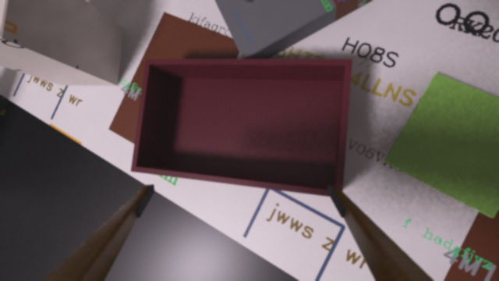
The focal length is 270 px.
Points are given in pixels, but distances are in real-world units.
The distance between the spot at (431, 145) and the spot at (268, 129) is 10.4 cm.
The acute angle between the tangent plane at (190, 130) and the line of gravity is 90°.
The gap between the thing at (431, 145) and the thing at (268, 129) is 2.7 cm.
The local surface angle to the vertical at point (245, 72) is 0°.
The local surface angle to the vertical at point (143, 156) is 0°.
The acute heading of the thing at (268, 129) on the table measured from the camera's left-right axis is 6°.
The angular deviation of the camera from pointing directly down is 16°.
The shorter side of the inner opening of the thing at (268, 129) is 7.3 cm.
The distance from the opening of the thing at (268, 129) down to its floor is 3.0 cm.
